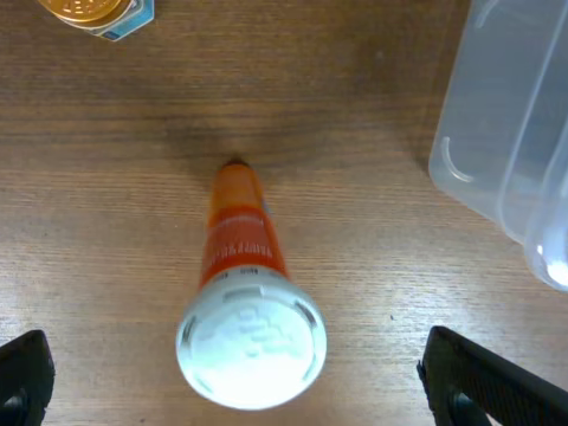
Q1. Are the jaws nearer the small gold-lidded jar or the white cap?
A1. The white cap.

